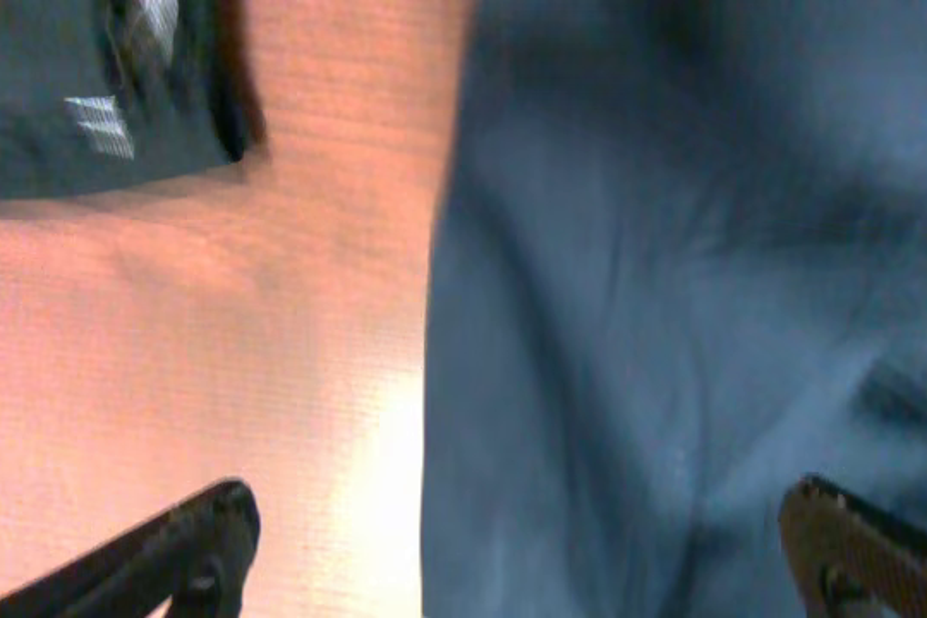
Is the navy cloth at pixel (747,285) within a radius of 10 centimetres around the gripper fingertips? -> no
